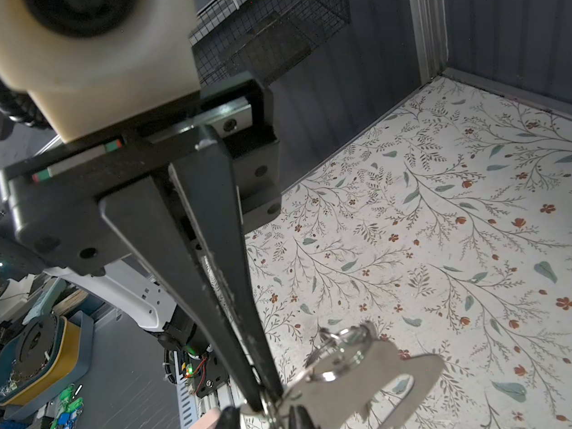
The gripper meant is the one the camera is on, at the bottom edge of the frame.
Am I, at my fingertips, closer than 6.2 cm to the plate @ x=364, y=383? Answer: Yes
